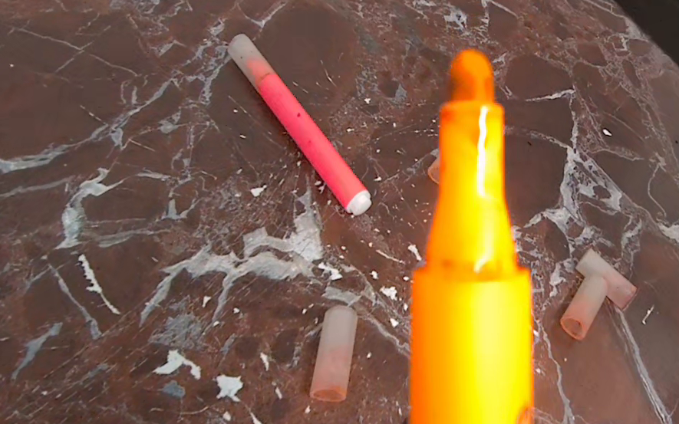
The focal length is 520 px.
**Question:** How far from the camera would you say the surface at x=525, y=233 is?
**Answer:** approx. 31.0 centimeters

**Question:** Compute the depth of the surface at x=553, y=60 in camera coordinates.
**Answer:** approx. 41.9 centimeters

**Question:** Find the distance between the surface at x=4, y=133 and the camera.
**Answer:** approx. 29.4 centimeters

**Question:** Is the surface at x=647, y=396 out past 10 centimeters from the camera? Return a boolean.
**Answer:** true

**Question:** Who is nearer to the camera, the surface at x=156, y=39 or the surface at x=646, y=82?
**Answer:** the surface at x=156, y=39

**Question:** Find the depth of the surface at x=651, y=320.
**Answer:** approx. 29.0 centimeters

